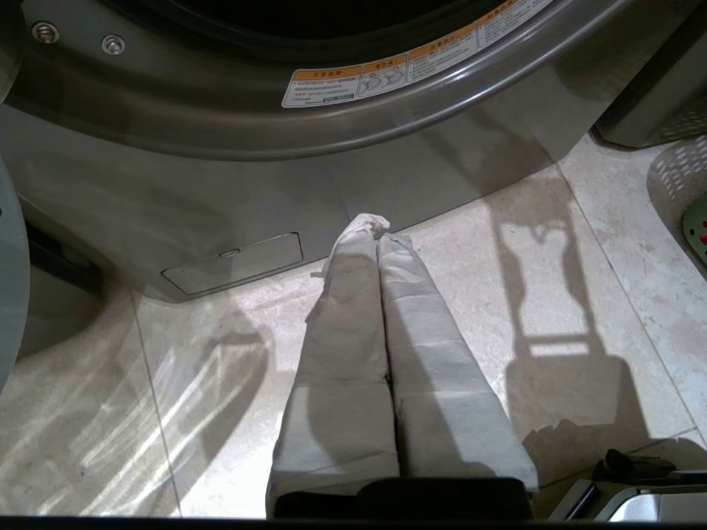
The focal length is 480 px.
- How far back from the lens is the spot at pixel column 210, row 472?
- 613 mm
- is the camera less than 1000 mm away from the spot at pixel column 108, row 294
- Yep
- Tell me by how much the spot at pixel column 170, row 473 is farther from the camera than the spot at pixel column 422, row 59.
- 199 mm
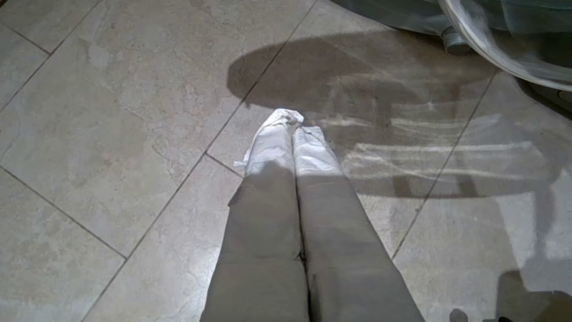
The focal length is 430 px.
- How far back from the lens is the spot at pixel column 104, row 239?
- 672 mm
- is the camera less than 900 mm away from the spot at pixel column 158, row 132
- Yep
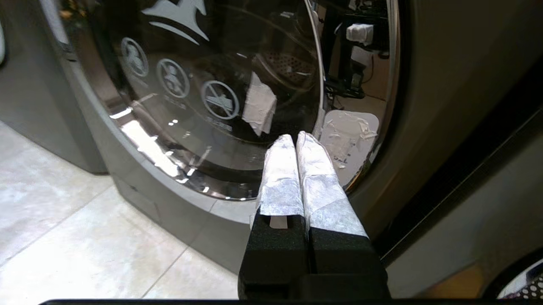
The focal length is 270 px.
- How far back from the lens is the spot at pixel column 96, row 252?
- 725 mm
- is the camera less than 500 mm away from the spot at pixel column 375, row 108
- Yep
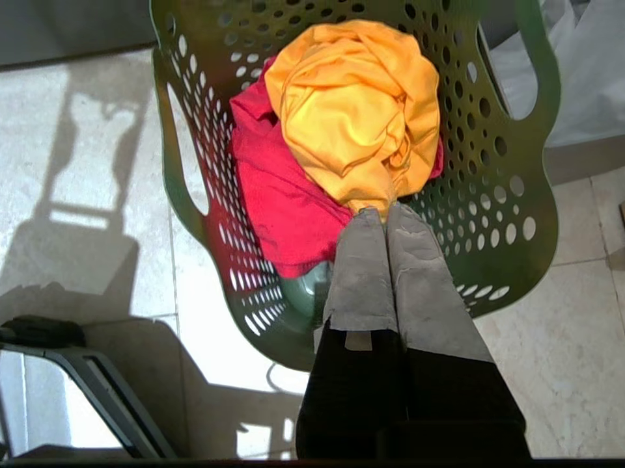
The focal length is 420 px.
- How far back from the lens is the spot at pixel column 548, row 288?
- 627 mm
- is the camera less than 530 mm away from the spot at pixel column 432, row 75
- Yep
